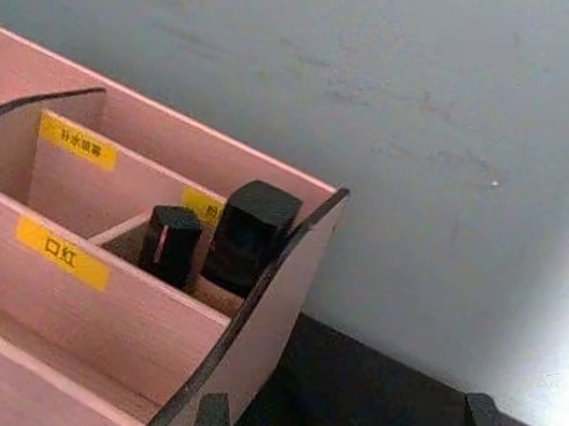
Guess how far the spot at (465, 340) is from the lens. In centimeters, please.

Roughly 43.2 centimeters.

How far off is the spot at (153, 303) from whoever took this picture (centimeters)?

25.2 centimeters or so.

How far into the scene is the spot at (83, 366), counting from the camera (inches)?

I'd estimate 11.0 inches.

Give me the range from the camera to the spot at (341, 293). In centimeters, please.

45.6 centimeters.

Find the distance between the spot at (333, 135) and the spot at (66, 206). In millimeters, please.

approx 186 millimeters

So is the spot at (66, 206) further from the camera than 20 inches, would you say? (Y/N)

N

